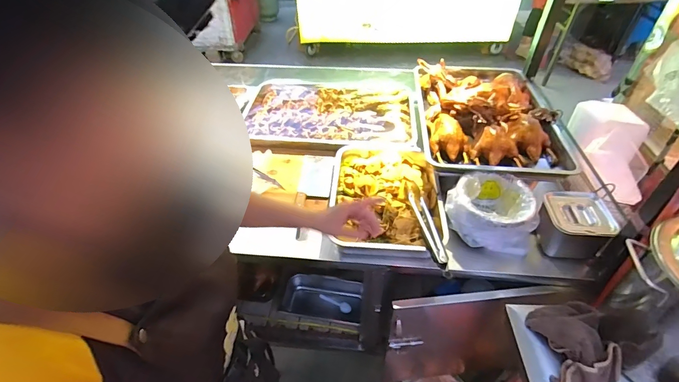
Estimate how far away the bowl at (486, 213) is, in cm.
89.9
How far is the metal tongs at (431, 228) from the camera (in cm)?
86.9
